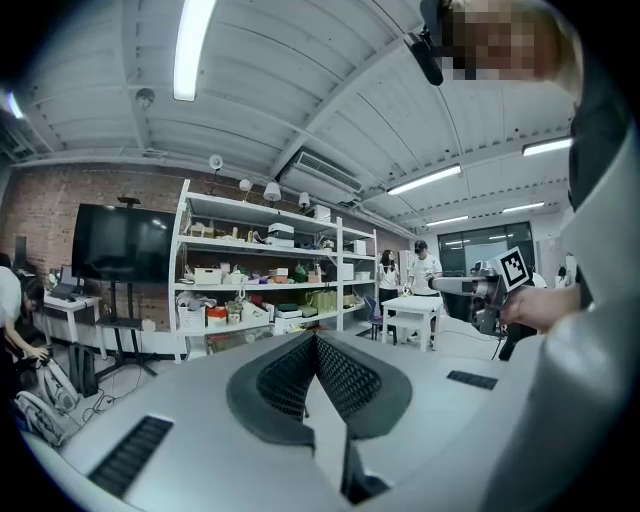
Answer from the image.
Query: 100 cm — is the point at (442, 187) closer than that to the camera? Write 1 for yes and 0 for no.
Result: 0
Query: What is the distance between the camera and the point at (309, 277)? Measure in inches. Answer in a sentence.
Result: Measured from the camera, the point at (309, 277) is 70.9 in away.
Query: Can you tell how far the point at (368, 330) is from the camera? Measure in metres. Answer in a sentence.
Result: From the viewpoint of this photo, the point at (368, 330) is 2.402 m away.
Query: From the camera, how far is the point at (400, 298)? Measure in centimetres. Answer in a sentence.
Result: The camera sees the point at (400, 298) at a depth of 187.0 cm.
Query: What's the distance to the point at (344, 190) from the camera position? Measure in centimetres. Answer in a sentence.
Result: Seen from the camera, the point at (344, 190) lies at a depth of 240.0 cm.
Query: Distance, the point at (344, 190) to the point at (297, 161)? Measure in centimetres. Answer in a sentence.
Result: From the point at (344, 190) to the point at (297, 161) it is 99.6 cm.
